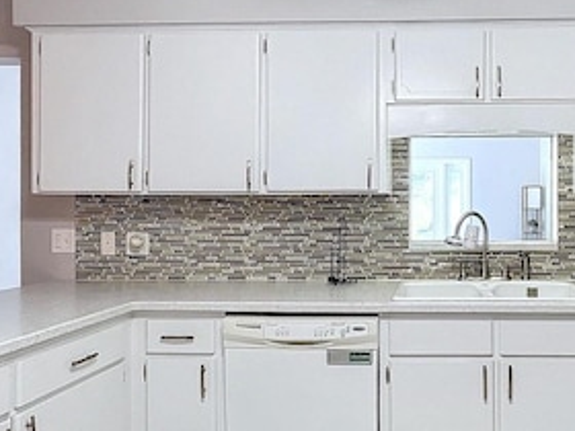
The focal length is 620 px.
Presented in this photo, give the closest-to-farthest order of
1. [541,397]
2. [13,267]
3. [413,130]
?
[541,397]
[413,130]
[13,267]

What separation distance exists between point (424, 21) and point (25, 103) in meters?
1.96

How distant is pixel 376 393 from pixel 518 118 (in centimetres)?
128

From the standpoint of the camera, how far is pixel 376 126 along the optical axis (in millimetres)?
2667

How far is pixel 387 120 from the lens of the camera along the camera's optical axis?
2660mm

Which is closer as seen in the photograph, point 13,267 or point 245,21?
point 245,21

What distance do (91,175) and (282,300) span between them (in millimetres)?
1090

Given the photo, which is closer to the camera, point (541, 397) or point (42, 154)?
point (541, 397)

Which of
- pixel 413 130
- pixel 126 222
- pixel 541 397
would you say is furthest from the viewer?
pixel 126 222

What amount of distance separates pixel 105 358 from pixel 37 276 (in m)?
1.08

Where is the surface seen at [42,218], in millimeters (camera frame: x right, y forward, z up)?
(-1141, 3363, -9)

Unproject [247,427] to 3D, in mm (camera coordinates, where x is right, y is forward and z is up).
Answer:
(-129, 2515, -824)

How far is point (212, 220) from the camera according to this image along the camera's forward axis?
3134mm

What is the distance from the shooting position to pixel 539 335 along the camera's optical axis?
7.28 feet

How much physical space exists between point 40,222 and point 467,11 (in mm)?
2288

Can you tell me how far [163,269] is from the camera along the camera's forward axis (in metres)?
3.20

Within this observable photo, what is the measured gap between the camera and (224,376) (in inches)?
100

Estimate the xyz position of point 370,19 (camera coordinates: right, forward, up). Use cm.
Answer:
(37, 265, 85)

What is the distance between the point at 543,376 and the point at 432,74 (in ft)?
4.38

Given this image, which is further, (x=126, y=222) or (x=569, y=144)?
(x=126, y=222)

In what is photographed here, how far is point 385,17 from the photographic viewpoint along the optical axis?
2635mm

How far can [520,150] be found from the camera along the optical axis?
9.29ft

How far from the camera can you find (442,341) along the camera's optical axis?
2.32 metres
